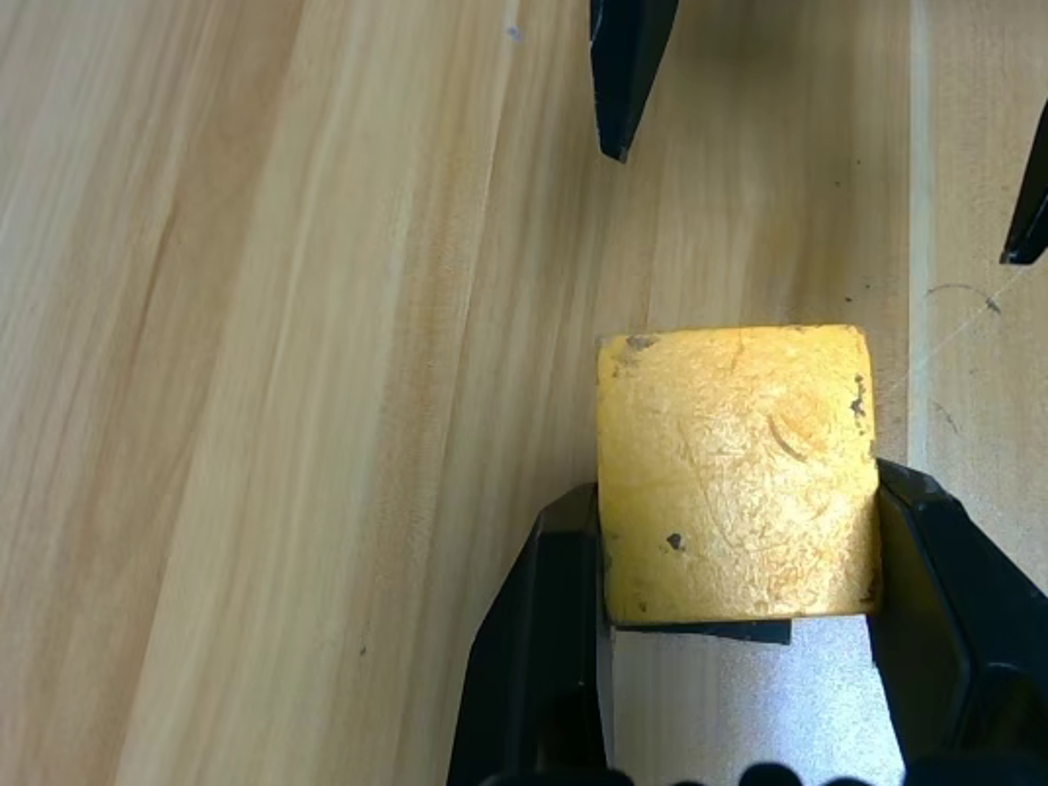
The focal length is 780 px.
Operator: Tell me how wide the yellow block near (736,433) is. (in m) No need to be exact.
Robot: Around 0.04 metres, I'd say.
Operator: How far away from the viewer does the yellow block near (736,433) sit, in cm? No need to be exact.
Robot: The yellow block near (736,433) sits about 11 centimetres away.
